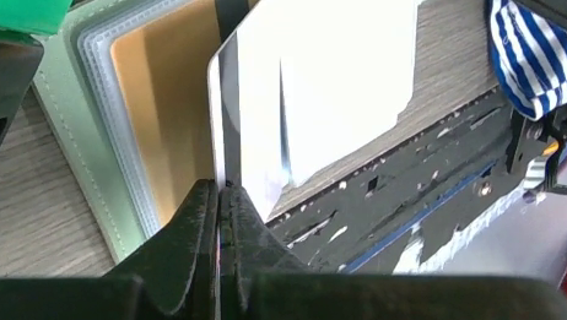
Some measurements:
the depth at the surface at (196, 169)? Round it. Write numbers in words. eighteen centimetres
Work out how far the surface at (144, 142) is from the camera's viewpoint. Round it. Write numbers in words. sixteen centimetres
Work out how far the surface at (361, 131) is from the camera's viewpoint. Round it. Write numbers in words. twenty-two centimetres
